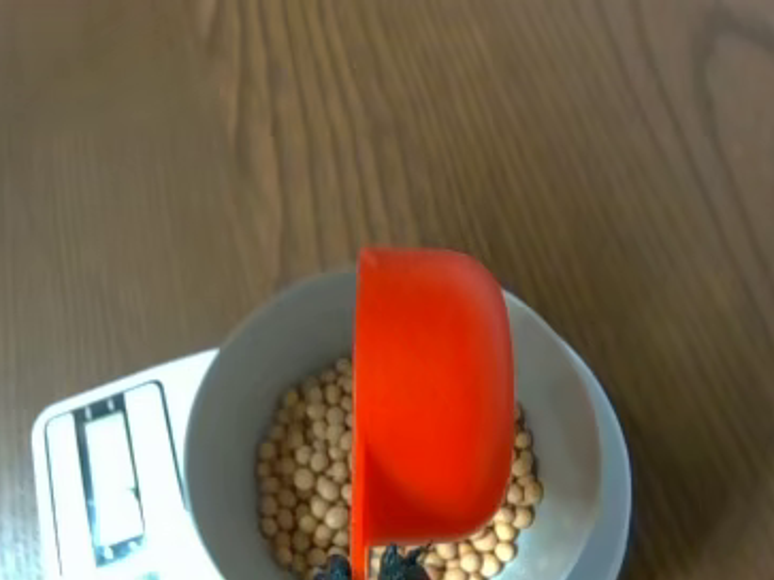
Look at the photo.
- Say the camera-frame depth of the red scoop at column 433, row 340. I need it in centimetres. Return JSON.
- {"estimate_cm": 12.4}
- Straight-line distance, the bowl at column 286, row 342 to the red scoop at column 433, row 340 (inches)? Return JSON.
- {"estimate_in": 4.5}
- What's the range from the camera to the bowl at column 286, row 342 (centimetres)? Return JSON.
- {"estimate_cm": 23.2}
